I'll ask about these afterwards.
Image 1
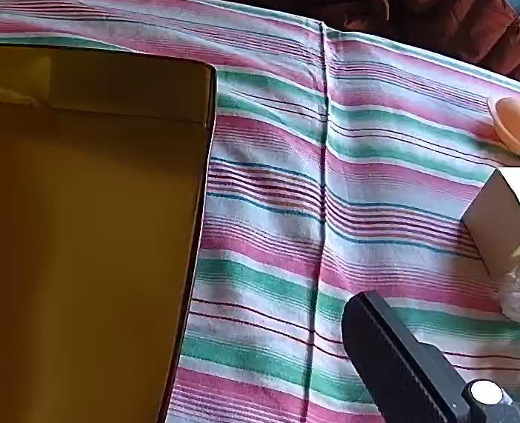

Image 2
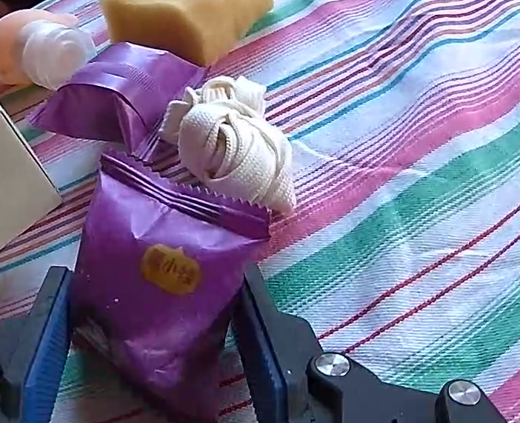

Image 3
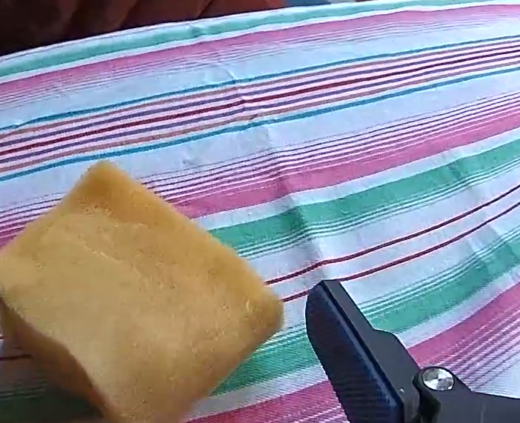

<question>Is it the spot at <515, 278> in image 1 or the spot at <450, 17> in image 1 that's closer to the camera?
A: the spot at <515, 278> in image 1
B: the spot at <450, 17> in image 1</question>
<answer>A</answer>
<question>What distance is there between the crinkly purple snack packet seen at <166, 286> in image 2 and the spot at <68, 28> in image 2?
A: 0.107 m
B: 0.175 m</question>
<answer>B</answer>
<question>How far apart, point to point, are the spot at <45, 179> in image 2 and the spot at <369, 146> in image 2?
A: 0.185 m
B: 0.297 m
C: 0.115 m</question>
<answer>C</answer>
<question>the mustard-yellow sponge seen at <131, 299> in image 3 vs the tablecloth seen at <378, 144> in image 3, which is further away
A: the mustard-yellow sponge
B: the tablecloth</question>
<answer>B</answer>
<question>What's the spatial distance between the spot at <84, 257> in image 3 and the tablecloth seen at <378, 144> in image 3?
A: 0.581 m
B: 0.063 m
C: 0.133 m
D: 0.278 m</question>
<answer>C</answer>
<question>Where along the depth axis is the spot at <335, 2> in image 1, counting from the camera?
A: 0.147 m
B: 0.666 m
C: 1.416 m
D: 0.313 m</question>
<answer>B</answer>
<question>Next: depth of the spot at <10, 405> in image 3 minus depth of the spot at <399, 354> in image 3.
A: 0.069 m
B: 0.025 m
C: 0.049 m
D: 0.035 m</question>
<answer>B</answer>
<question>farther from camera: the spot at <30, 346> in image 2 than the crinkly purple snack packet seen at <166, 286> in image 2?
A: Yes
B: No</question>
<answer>B</answer>
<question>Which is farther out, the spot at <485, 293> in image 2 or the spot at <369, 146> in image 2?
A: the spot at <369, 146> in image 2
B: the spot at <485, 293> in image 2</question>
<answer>A</answer>
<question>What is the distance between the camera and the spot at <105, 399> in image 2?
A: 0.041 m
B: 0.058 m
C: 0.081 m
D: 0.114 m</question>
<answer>D</answer>
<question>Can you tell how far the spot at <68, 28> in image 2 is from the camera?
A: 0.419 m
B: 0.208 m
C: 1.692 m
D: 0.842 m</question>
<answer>B</answer>
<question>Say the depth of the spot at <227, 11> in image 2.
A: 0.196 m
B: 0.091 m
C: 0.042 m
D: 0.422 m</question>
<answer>A</answer>
